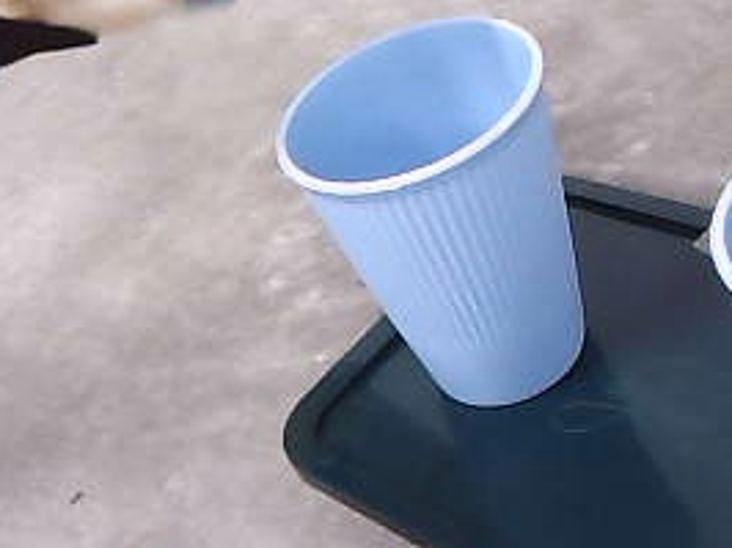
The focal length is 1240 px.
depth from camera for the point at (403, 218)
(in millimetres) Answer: 348mm
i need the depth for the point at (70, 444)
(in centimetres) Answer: 48.6cm
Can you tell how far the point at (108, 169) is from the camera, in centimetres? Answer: 64.0cm
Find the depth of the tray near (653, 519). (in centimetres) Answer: 35.0cm
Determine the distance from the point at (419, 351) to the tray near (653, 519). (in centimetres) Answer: 9.5cm
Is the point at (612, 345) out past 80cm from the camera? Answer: no
